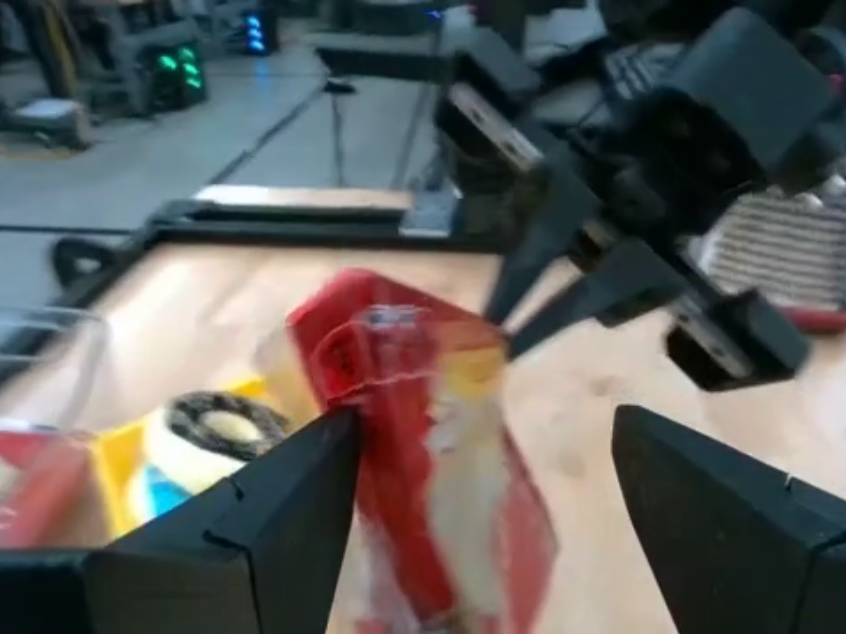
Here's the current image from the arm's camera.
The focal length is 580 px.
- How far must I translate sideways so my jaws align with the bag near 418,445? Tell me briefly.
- Approximately 0.5in to the left.
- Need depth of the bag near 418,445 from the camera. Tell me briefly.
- The depth is 4.2in.
